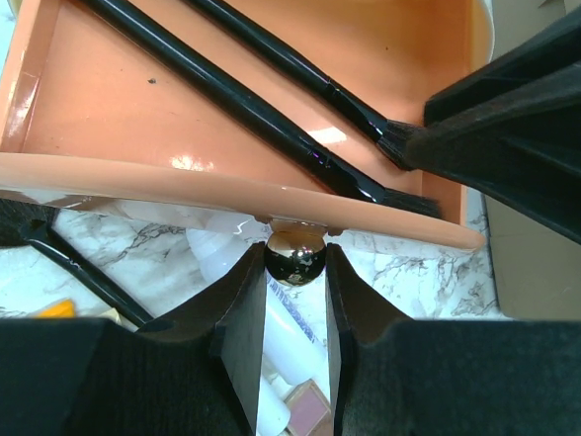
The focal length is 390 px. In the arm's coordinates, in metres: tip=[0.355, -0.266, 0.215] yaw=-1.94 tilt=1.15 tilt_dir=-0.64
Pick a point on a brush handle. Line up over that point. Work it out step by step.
Brush handle: at (257, 38)
Where the gripper would land: (297, 252)
Gap right in the image ≈ -0.016 m
Gap up in the image ≈ 0.090 m
Image right, in the arm's axes = (cos(yaw), sin(yaw)) = (cos(-1.94), sin(-1.94)) = (-0.361, -0.933)
Image up, in the arm's axes = (-sin(yaw), cos(yaw)) = (0.933, -0.361)
Move = gap right × image right + gap up × image up = -0.016 × (-0.361, -0.933) + 0.090 × (0.933, -0.361) = (0.090, -0.018) m
Goal = tip + move = (0.355, -0.266) + (0.090, -0.018) = (0.445, -0.284) m
Distance to move = √(0.090² + (-0.018)²) = 0.092 m
Lined up before moving (within 0.02 m)? 0.092 ≥ 0.02, so no
